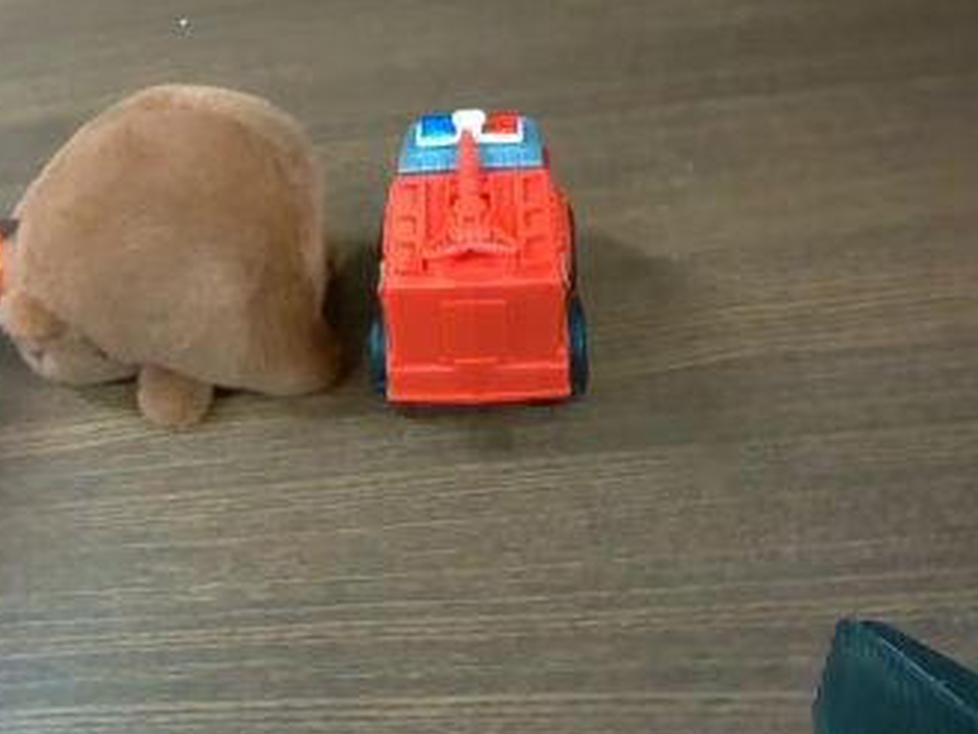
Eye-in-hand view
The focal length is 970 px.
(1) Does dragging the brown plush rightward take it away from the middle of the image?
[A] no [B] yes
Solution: A
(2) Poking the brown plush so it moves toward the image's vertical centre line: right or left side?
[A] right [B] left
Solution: B
